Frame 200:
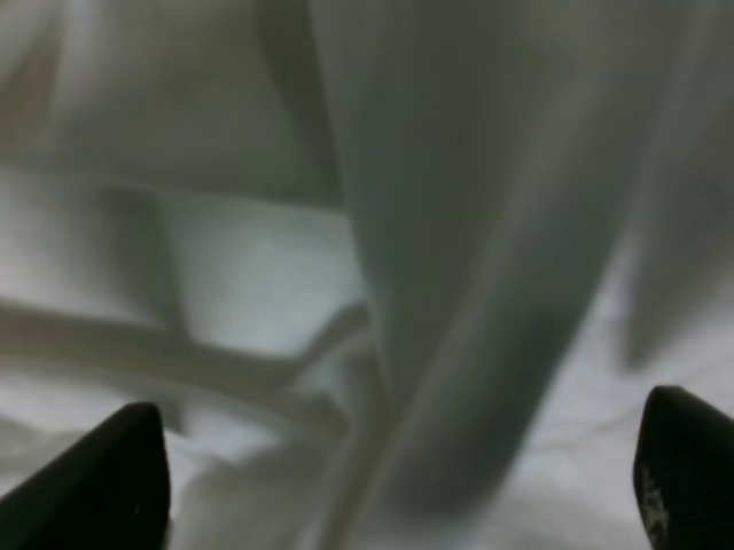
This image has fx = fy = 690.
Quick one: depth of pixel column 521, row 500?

15.7 cm

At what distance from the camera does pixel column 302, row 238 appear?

12.5 cm

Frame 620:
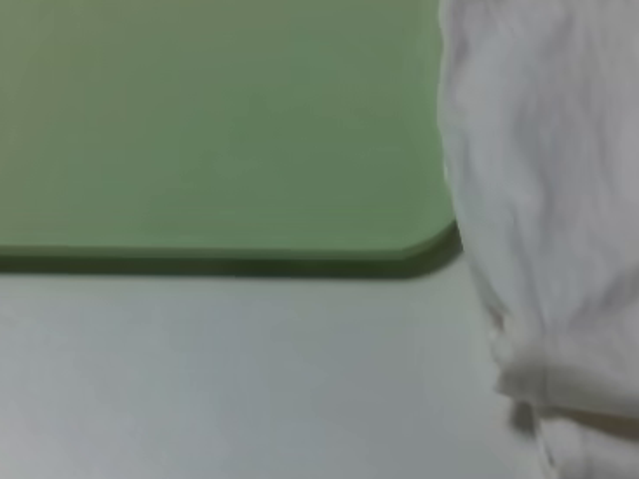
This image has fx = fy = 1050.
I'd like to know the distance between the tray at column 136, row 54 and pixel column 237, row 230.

9.8 cm

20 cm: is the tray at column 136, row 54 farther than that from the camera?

yes

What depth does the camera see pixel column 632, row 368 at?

34.2 cm

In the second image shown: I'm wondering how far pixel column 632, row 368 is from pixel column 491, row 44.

14.6 cm

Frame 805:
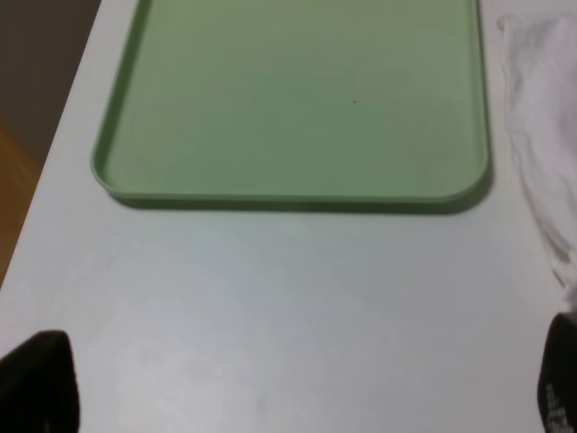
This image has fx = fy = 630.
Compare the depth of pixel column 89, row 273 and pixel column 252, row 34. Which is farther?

pixel column 252, row 34

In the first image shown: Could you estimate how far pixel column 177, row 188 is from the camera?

12.0 cm

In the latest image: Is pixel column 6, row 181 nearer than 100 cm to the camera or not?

no

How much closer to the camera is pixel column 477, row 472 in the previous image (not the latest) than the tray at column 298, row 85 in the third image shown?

9.8 cm

